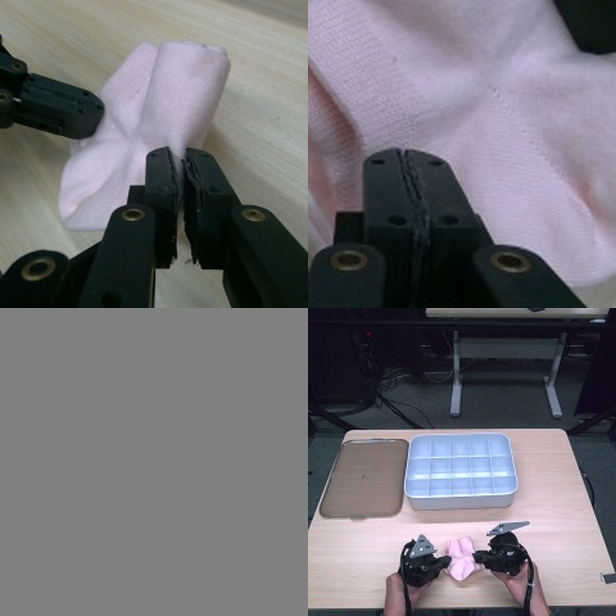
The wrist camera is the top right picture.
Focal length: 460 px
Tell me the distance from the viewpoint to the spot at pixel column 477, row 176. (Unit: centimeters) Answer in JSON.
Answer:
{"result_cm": 10}
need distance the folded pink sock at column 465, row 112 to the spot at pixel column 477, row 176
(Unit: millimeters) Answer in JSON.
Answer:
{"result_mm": 14}
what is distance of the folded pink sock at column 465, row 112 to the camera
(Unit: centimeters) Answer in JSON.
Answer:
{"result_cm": 10}
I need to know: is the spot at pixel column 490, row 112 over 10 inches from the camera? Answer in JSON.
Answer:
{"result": false}
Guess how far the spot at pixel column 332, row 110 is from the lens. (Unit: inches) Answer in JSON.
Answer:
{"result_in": 4}
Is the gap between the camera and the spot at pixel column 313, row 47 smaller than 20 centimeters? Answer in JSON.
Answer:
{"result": true}
